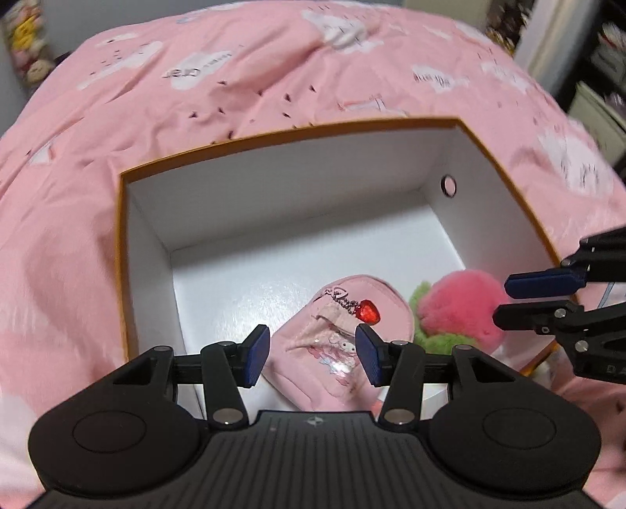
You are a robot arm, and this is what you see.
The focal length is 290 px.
Let me know how far beyond the pink pouch at <340, 333> the open white box at <297, 204> sits along the viewing direction. (in centimeters)
~6.8 cm
Which is at less depth: the pink quilted bed at <235, 78> or the pink duvet at <274, 90>?
the pink quilted bed
Could you estimate how far the point at <93, 303> is from the camera, in centimeters?
~17.1 cm
distance from camera to the point at <360, 376>, in centimeters?
~19.7 cm
Estimate how far from the lens the point at <208, 299> is. (in centimeters)
~25.4 cm
In this picture, how far from the camera is the point at <344, 194>, in centimeters?
~28.6 cm
I'm trying to figure out how much farther back the point at <252, 112> is than the point at <79, 215>. Any idea, in centimeters?
~17.9 cm
Depth estimate for the point at <300, 449>, please. (in centimeters)
~5.0 cm
